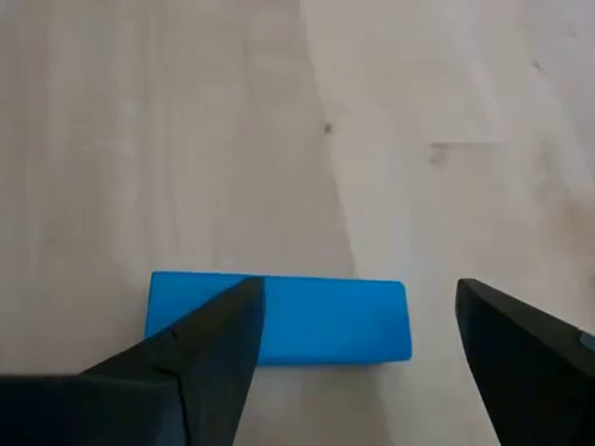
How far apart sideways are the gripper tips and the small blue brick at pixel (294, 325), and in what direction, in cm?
1.8 cm to the left
